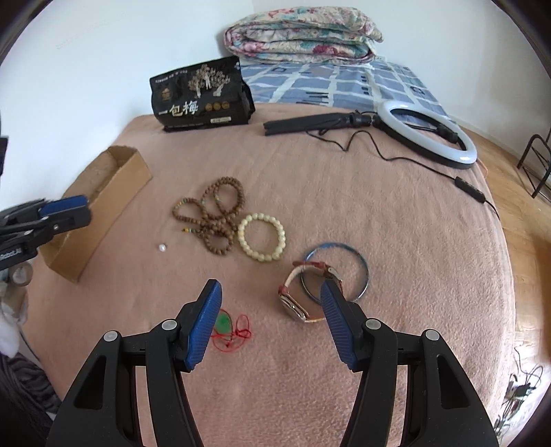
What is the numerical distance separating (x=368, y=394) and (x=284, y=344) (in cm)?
14.1

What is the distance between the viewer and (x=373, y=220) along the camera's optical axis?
231 millimetres

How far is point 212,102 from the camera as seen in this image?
0.366m

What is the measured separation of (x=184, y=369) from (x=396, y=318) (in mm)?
188

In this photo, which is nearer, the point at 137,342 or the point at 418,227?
the point at 137,342

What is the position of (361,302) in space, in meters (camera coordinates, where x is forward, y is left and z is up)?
(0.181, -0.086, -0.070)

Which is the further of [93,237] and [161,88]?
[161,88]

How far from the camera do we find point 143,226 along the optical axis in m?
0.273

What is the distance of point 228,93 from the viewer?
1.145ft

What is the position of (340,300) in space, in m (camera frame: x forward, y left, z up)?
(0.092, -0.033, -0.034)

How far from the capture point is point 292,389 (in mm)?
145

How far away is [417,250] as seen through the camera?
0.653 feet

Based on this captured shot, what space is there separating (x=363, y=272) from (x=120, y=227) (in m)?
0.349

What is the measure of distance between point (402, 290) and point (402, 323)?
35 mm

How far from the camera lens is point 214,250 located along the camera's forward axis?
234 mm

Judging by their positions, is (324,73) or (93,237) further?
(324,73)

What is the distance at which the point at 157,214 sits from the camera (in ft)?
0.929
